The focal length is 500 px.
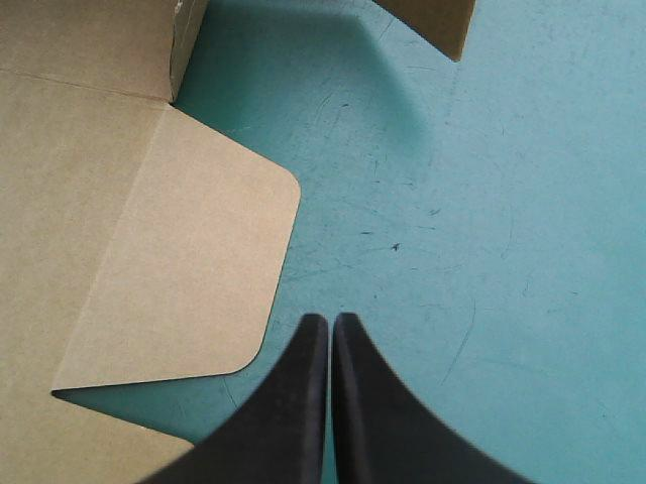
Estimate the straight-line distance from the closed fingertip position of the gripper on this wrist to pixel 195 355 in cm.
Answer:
10.8

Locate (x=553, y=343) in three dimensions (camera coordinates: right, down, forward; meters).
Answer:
(0.104, 0.056, 0.227)

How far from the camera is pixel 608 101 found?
28.4cm

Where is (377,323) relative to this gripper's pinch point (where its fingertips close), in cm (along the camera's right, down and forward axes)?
(2.4, 1.6, 10.6)

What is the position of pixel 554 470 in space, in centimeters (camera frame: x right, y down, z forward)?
(9.5, 10.3, 20.5)

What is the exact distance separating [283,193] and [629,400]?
18.1 cm

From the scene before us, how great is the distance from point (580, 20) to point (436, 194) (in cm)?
15.8

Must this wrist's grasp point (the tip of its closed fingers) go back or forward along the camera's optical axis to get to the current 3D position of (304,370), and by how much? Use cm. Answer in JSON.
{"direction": "back", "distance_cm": 3.2}

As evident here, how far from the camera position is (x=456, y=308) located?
0.762 feet

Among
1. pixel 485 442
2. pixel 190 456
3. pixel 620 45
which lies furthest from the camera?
pixel 620 45

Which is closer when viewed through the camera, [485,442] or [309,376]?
[309,376]

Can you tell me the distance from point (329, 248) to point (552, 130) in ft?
0.467

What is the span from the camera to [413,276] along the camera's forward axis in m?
0.238

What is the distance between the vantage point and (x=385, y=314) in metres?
0.230

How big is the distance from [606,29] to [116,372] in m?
0.329

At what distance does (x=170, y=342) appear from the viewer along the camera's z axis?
0.212 meters

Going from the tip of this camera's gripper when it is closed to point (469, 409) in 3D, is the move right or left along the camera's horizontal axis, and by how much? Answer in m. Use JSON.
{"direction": "right", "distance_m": 0.061}

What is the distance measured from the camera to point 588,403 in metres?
0.217

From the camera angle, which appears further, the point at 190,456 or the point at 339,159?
the point at 339,159

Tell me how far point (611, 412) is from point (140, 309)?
0.207 m

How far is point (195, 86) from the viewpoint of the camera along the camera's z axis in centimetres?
27.8

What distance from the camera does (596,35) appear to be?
0.305 metres

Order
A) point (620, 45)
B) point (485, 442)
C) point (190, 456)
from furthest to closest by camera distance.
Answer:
point (620, 45) → point (485, 442) → point (190, 456)

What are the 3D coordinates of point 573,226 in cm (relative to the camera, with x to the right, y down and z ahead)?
(12.6, 0.4, 25.2)

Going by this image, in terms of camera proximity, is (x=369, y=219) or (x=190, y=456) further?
(x=369, y=219)

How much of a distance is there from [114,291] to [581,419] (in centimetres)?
20.8

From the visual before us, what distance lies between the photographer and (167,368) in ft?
0.683
